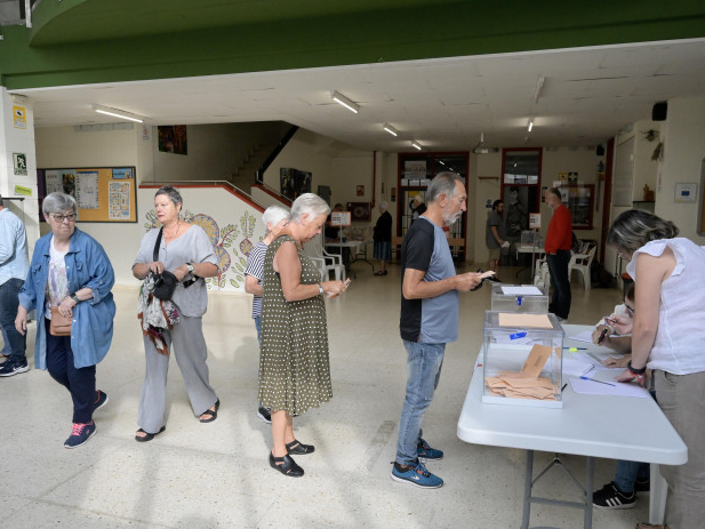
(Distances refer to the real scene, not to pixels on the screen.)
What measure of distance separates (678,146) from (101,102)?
756 centimetres

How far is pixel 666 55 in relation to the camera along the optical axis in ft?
16.8

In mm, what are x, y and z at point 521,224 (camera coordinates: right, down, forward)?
(4136, -980, 13745)

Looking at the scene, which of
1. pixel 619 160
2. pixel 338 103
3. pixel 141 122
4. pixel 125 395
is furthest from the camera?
pixel 619 160

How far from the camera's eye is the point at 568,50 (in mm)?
4893

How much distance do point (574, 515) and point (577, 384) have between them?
75cm

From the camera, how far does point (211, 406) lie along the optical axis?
12.2 ft

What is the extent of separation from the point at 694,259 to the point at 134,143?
8.68 metres

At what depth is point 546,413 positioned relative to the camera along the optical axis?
203cm

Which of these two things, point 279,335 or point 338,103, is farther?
point 338,103

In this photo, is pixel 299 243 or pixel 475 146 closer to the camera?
pixel 299 243

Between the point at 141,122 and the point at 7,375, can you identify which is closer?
the point at 7,375

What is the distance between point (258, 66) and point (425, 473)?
14.4 feet

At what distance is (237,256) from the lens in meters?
8.98

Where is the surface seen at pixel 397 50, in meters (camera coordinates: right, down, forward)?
(0.42, -2.04, 5.28)

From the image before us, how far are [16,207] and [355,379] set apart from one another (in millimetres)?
4938

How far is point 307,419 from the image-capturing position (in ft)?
12.2

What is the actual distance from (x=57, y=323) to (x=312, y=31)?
3760 millimetres

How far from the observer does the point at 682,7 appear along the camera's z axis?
4.58 metres

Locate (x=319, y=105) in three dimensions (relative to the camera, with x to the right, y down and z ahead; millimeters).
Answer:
(-466, -2214, 7682)

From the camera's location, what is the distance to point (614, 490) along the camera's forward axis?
2.73 m

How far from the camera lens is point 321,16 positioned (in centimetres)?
539

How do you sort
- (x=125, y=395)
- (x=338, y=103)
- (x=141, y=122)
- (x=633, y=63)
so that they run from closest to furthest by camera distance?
(x=125, y=395)
(x=633, y=63)
(x=338, y=103)
(x=141, y=122)
